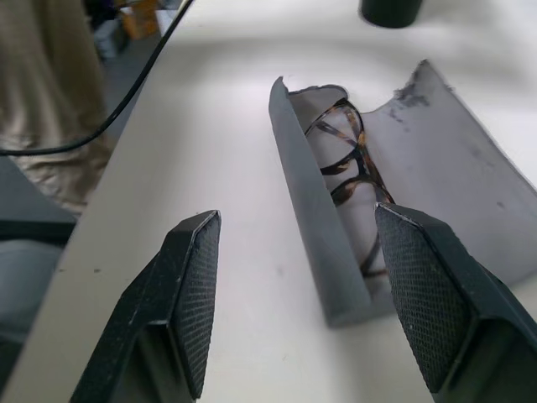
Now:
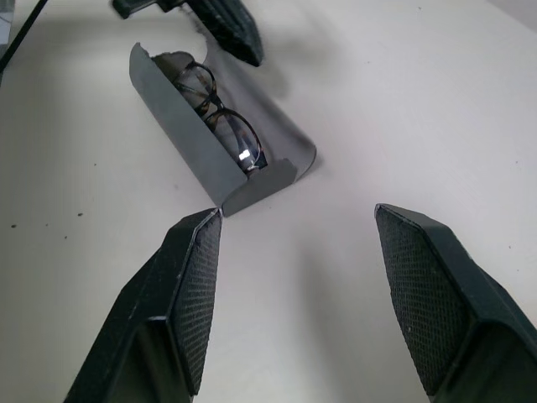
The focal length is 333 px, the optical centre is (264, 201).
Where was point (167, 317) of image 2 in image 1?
on the gripper
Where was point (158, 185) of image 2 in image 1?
[260, 264]
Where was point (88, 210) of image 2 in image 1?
hidden
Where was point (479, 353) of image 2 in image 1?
on the gripper
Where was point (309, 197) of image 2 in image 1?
hidden
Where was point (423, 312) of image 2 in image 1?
on the gripper
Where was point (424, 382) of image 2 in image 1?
on the gripper
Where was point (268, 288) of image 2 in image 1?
out of view
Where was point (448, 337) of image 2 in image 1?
on the gripper
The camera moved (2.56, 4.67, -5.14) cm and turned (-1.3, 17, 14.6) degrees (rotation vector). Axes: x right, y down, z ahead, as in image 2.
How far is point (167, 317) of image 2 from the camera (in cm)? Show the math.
Same point in image 1: it moves with the camera, so can't triangulate
Depth by eye ≈ 5.8 cm
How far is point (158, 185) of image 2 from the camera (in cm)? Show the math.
Same point in image 1: (260, 264)
Lens distortion: small
Corrected for the turn = (260, 264) rotated by (1.3, -17, -14.6) degrees = (175, 271)
Disparity in y = 271 - 185 = 86 px
Pixels from centre = 271 - 201 = 70 px
Depth = (focal length · move down - pixels from centre · move ahead) / disparity = (333 · 4.67 - 70 · (-5.14)) / 86 = (1555.11 - (-359.8)) / 86 = 1914.91 / 86 = 22.3 cm
